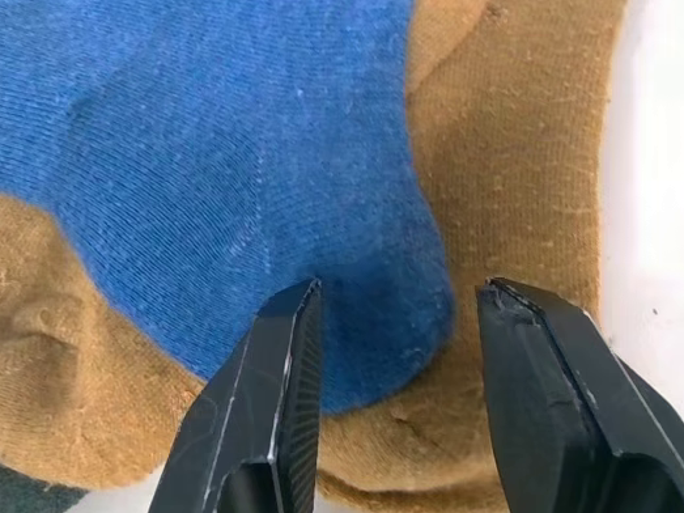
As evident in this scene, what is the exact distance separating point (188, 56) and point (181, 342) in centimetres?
6.5

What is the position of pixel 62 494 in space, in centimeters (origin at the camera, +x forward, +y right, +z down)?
(12.0, -6.4, 5.4)

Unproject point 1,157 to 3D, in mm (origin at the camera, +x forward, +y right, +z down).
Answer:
(111, -73, -21)

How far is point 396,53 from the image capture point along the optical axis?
0.11 m

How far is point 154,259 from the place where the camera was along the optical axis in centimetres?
10.3

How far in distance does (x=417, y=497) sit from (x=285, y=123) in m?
0.08

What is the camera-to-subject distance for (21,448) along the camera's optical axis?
0.11m

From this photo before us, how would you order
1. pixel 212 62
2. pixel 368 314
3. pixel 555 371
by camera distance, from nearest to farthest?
1. pixel 555 371
2. pixel 368 314
3. pixel 212 62

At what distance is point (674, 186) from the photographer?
4.29 inches

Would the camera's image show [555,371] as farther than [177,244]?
No

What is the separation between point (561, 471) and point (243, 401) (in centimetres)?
3.9

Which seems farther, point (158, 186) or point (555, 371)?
point (158, 186)

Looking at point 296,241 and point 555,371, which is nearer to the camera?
point 555,371

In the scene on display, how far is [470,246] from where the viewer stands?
0.349ft

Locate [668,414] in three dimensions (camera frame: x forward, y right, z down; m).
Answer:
(0.060, 0.039, 0.019)

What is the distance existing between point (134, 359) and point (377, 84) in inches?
3.03

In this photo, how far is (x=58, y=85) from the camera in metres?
0.11

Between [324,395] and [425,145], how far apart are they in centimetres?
5.6

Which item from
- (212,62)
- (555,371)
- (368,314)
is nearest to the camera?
(555,371)

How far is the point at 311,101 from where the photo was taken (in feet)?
0.36

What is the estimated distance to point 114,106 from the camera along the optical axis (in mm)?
109

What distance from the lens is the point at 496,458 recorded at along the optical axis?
8.2 cm

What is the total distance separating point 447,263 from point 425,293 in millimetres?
12
